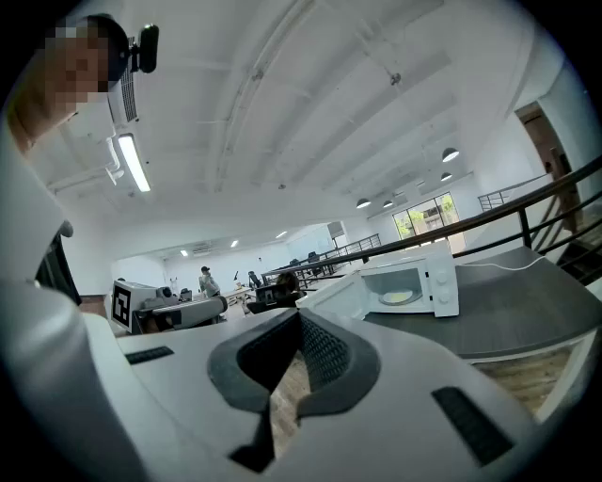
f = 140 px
Operator: How do point (365,120) and point (300,175) compare, which is closer to the camera?
Robot: Point (365,120)
Operator: I'd like the distance from the camera to point (366,125). Report lengths in metres.
Robot: 2.94 m
Operator: From the camera's point of view, is point (262,119) or point (208,164) farther away?
Robot: Point (208,164)
Operator: How far into the scene is point (288,119), counting from the camera? Report lengths in metres.
Robot: 2.42 m
Operator: the depth at point (255,133)? Report lengths in metres.
Robot: 2.51 m
Operator: Using depth, how far is point (262,119) from point (365,120)? Report lengths in metres.
Robot: 2.40 m
